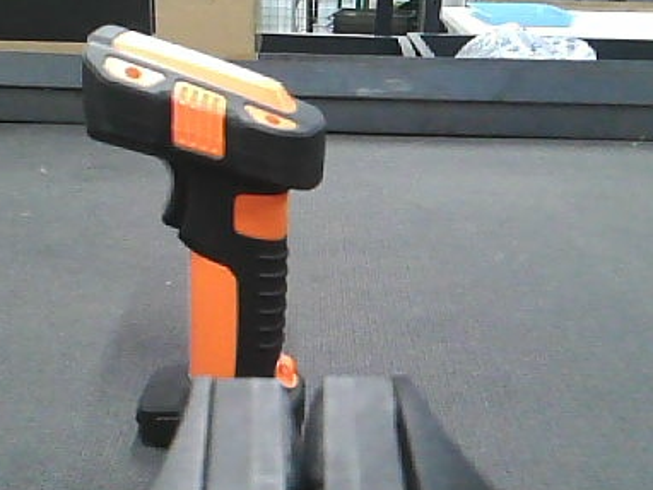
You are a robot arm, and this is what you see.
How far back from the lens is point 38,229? 25.2 inches from the camera.
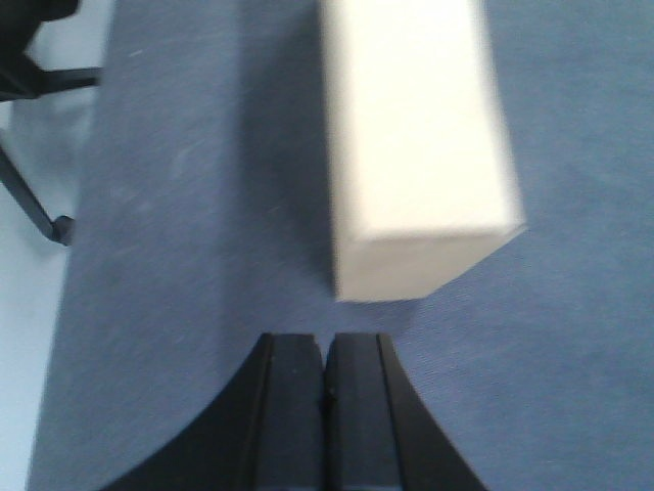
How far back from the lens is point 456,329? 12.6 inches from the camera.
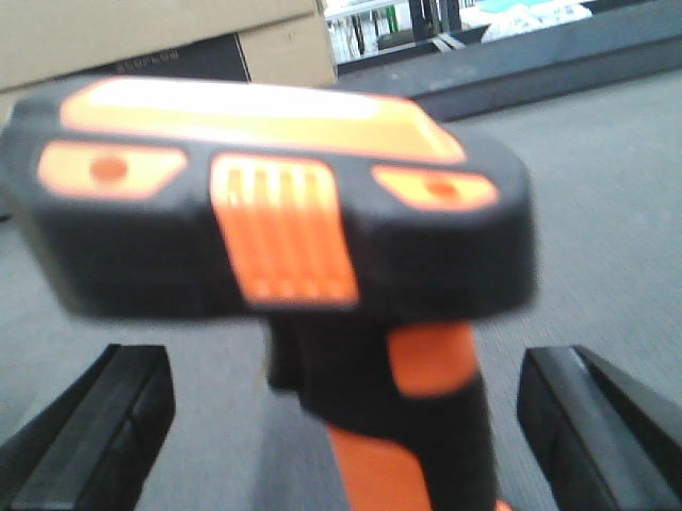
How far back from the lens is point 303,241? 3.6 inches from the camera.
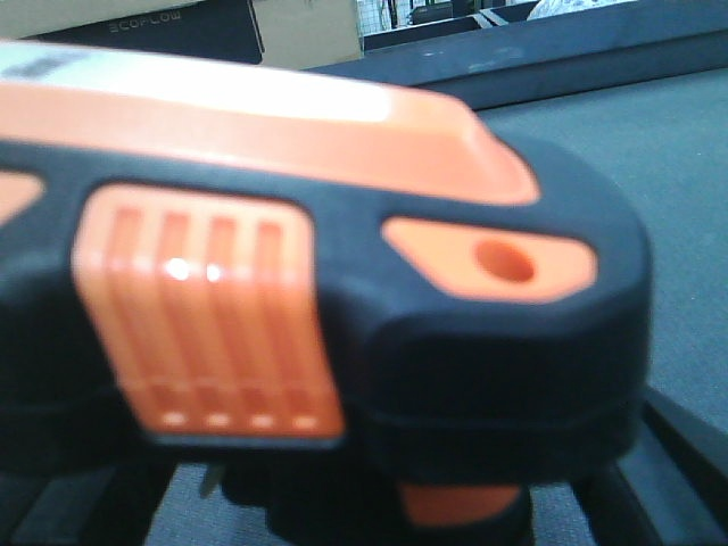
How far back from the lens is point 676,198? 15.2 inches from the camera.
